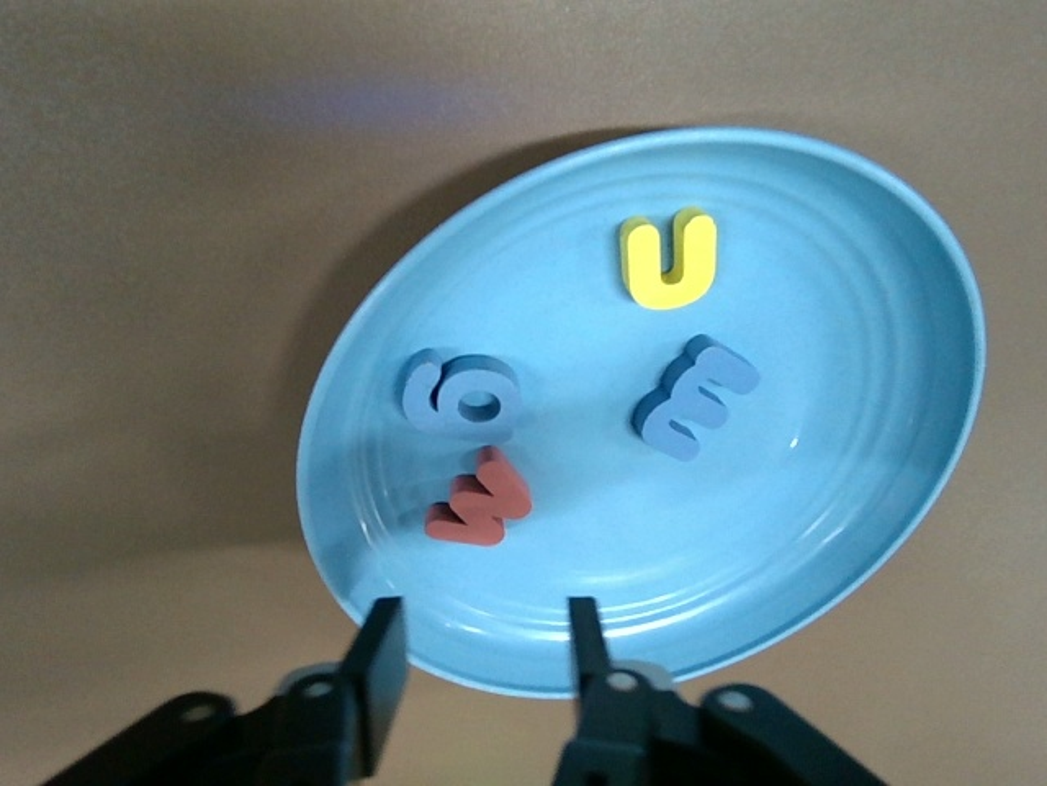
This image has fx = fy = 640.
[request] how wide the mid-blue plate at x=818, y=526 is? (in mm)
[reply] 186 mm
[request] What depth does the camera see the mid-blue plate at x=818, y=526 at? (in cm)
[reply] 22.0 cm
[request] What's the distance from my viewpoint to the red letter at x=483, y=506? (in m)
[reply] 0.193 m
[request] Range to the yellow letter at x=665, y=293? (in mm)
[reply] 163 mm
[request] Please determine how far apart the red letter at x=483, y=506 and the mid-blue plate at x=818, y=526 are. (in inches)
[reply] 4.7 in
